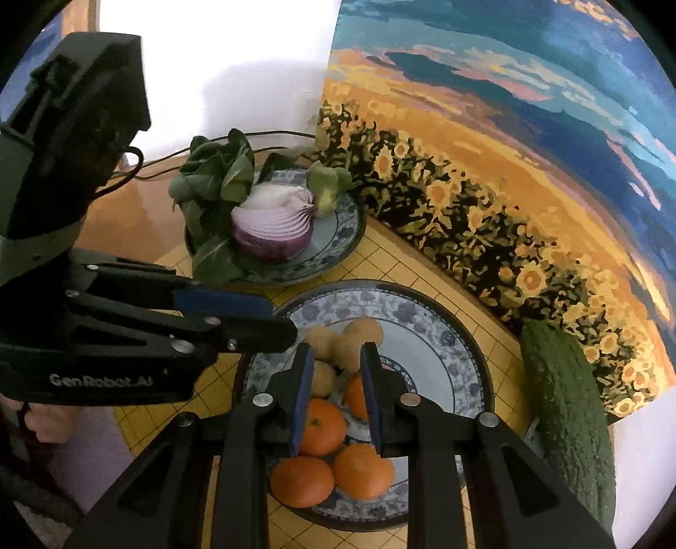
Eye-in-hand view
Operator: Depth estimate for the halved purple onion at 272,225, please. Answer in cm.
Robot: 17.6 centimeters.
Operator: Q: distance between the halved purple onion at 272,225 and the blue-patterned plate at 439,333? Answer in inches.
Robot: 5.8 inches.
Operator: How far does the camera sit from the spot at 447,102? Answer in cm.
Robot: 15.4 centimeters.
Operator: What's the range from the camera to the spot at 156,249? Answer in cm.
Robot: 22.2 centimeters.
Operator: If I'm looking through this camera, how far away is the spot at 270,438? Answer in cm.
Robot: 6.6 centimeters.
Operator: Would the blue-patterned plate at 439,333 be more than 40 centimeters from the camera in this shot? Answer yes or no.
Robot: No.
